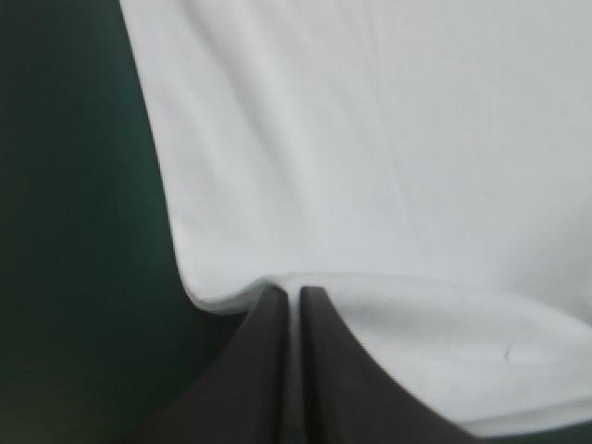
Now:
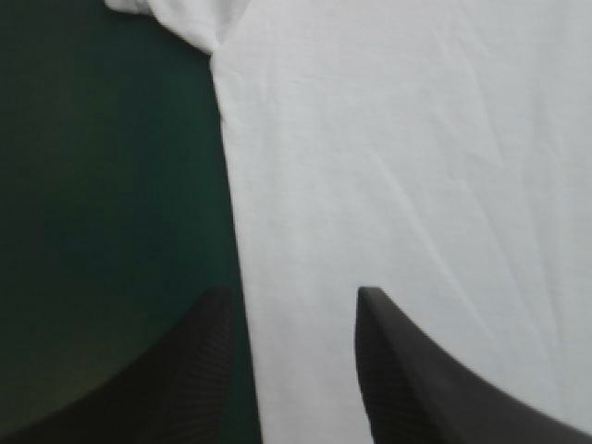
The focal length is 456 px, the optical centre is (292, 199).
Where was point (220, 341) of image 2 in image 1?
on the gripper
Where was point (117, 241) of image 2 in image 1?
out of view
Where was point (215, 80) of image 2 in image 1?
out of view
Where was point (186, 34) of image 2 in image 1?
out of view
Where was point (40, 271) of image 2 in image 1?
out of view
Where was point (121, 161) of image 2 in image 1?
out of view
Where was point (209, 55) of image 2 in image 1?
out of view
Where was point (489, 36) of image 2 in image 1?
out of view
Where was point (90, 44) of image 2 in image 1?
out of view
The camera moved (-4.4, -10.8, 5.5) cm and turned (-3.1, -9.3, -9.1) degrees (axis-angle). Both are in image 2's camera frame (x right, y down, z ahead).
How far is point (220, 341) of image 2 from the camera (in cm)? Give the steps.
In image 1: it moves with the camera, so can't triangulate
Estimated depth ≈ 10.3 cm
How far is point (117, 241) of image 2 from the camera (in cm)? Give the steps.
In image 1: out of view, so can't triangulate
Estimated depth ≈ 21.6 cm
